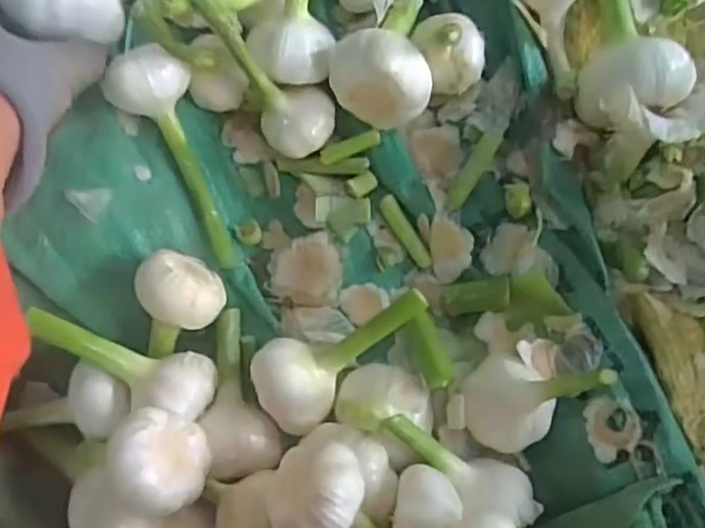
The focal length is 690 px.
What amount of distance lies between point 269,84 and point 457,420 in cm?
22.3

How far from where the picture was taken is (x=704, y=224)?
40.2 cm

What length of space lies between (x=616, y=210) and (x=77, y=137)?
1.076ft

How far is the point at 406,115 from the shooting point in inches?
16.24

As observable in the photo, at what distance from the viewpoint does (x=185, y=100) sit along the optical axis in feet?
1.465

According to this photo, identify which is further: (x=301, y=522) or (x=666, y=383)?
(x=666, y=383)

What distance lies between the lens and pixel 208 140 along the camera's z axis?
1.491 feet

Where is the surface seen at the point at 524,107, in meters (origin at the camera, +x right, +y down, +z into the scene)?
(0.106, -0.096, 0.428)

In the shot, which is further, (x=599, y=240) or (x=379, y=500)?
(x=599, y=240)

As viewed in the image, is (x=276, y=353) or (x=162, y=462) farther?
(x=276, y=353)

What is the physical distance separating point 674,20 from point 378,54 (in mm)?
203

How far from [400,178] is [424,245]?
0.146 ft

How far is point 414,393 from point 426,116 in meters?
0.176

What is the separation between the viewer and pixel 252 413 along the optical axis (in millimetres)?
409

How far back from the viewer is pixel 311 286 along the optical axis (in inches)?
17.03

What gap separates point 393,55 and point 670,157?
0.165 m

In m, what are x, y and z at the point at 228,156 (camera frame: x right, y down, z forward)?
(-0.082, -0.071, 0.461)

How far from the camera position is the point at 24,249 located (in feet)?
1.353

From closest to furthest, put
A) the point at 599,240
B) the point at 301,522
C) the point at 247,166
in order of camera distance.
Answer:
the point at 301,522, the point at 599,240, the point at 247,166

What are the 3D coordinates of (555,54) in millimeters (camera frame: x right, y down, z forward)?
(125, -129, 427)

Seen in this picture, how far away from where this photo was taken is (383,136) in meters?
0.437

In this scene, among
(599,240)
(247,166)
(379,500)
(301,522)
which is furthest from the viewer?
(247,166)

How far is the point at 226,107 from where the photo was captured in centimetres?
44.6
